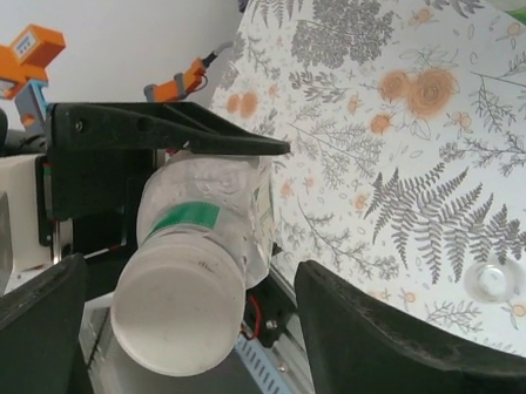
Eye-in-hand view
Q1. Which side of the loose small cap at column 492, row 277 would I tap, left or right as seen in the image, to move it closer to the white cap at column 176, row 305?
A1. Right

Q2. With only the camera's flash as light, would the white cap at column 176, row 305 receive less flash light than the loose small cap at column 492, row 277?
A2. No

Q3. If a hook dragged the white cap at column 176, row 305 horizontally until it lined up with the picture's centre, would it move left or right?
A3. Right

